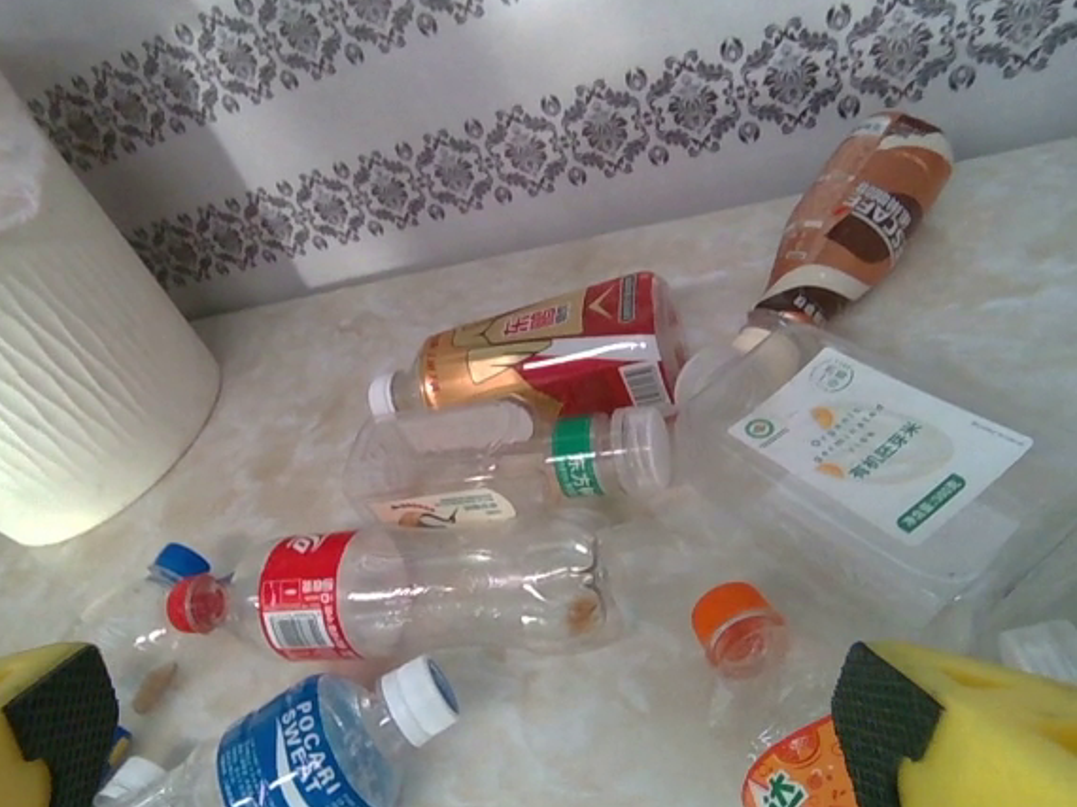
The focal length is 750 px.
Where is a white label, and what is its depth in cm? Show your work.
Pixel: (870, 448)
Edge pixels: (793, 381), (976, 498)
Span in pixels = sqrt((976 - 793)**2 + (498 - 381)**2) = 217 px
Real span ~ 8.3 cm
Depth = focal length * real span / span in pixels = 750 * 8.3 / 217 = 28.7 cm
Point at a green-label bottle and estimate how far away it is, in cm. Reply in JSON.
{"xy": [492, 467], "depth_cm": 37.3}
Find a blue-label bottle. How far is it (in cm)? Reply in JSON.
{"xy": [295, 758], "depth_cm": 27.6}
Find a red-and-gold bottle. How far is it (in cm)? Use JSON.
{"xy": [548, 358], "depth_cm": 38.0}
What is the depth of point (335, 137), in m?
0.569
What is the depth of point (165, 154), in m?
0.622
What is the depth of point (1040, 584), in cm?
25.1
